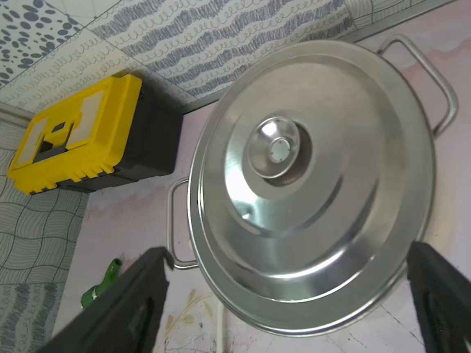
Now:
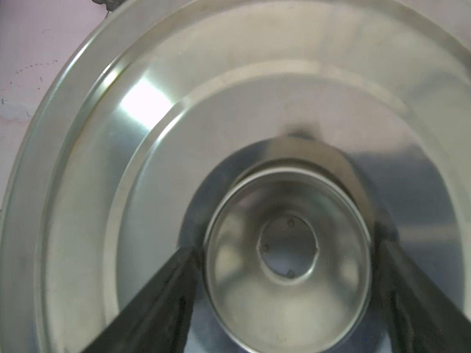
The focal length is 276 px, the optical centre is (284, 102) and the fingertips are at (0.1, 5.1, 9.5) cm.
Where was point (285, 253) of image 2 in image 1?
[278, 153]
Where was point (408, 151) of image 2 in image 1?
[318, 103]
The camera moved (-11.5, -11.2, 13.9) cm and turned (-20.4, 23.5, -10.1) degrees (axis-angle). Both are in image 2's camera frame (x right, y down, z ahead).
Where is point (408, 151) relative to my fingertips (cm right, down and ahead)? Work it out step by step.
Match in image 1: (318, 103)
Lens distortion: small
Corrected for the turn = (318, 103) rotated by (20.4, -23.5, 10.1) degrees = (209, -6)
Disparity in x = 209 - 408 = -199 px
Pixels from centre = 209 - 284 = -75 px
Depth = (focal length × move right - pixels from centre × move ahead) / disparity = (276 × (-11.5) - (-75) × 13.9) / (-199) = (-3174 - (-1042.5)) / (-199) = -2131.5 / (-199) = 10.7 cm
Right of the camera = (x - centre x) × depth / focal length = (408 - 284) × 10.7 / 276 = 4.8 cm
Down from the camera = (y - centre y) × depth / focal length = (151 - 102) × 10.7 / 276 = 1.9 cm
From the fingertips = (right, down, depth) - fingertips = (4.8, 1.9, 10.7) - (0.1, 5.1, 9.5) = (4.7, -3.2, 1.2) cm
Between the fingers? no
